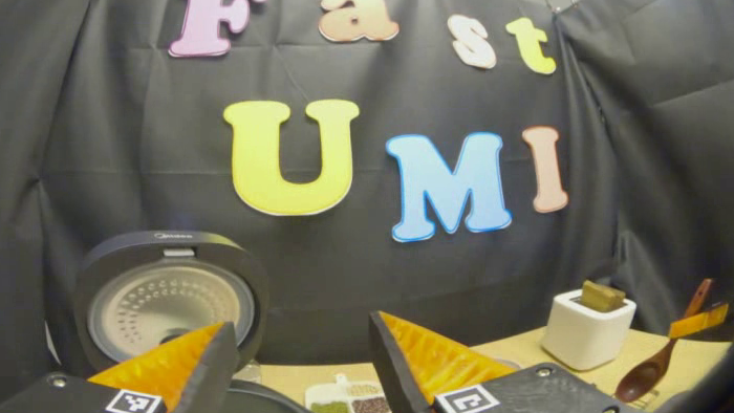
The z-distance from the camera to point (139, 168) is 28.2 in.
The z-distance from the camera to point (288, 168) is 32.4 in.
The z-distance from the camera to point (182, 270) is 12.8 in.
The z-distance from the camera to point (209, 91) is 31.1 in.
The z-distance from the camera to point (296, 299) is 31.3 in.
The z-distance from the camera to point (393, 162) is 35.2 in.
